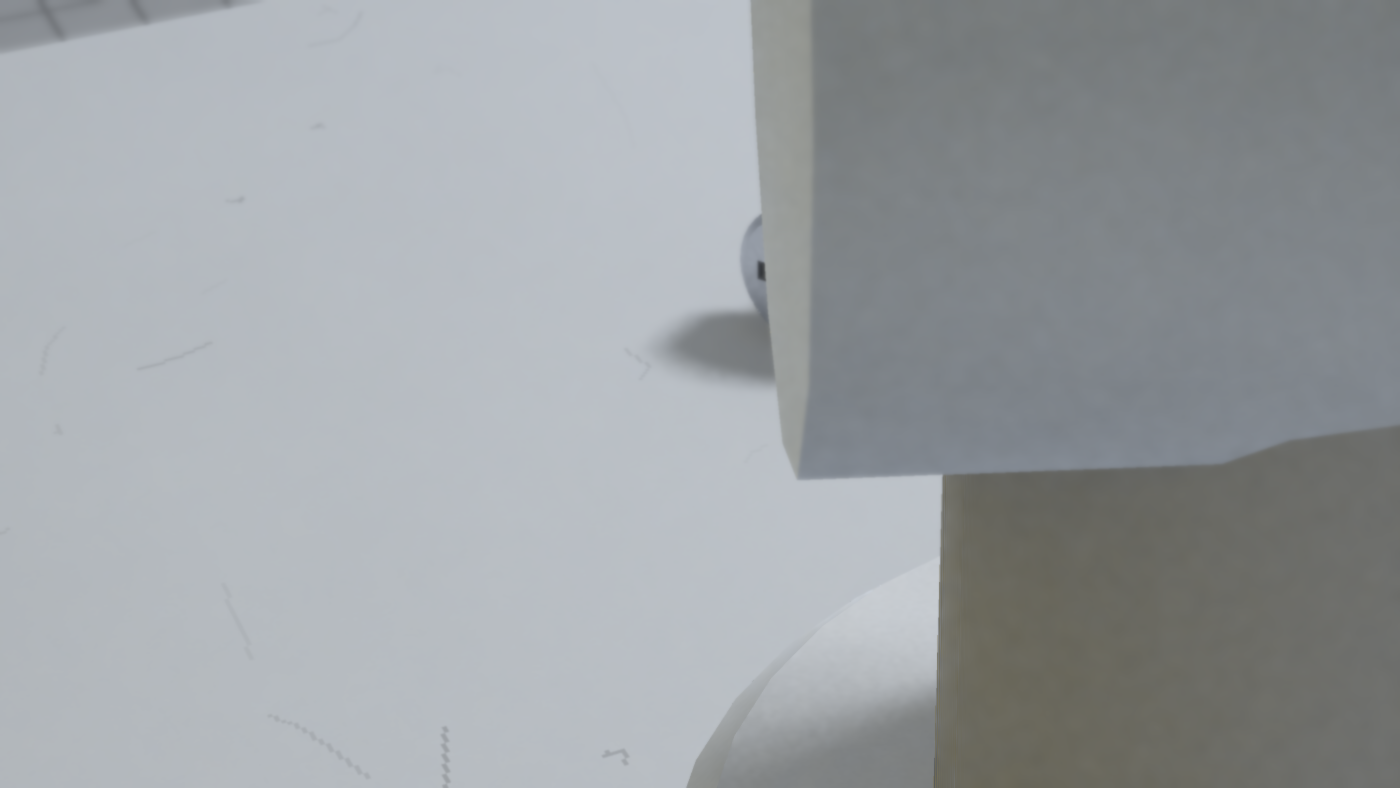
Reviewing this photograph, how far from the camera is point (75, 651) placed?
0.357 m

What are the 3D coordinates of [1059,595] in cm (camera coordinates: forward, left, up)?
(22.9, -2.8, -1.6)

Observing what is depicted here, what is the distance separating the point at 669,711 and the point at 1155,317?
0.164 meters

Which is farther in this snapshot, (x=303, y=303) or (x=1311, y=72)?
(x=303, y=303)

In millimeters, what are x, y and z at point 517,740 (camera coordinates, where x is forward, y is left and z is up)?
(341, 21, -40)

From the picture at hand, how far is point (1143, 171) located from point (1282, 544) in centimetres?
4.3

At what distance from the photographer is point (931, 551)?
0.370 metres

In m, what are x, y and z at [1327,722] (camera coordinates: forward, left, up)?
(0.220, -0.047, -0.024)

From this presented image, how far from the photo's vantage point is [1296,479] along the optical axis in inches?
8.24

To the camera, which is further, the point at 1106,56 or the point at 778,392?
the point at 778,392

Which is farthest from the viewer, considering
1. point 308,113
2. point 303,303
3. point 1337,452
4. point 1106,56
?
point 308,113

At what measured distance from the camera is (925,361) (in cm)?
19.1

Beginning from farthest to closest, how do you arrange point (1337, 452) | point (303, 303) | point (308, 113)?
point (308, 113) > point (303, 303) > point (1337, 452)

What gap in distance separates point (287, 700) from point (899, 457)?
157mm

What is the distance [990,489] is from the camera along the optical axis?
0.234 m

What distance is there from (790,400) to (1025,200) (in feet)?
0.130

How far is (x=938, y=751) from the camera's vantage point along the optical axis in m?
0.269

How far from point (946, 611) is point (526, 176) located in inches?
8.26

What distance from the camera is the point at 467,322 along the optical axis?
419 mm

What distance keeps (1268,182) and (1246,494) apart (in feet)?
0.121

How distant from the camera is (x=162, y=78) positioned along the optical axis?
0.486 meters

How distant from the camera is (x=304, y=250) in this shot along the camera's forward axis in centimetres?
43.7
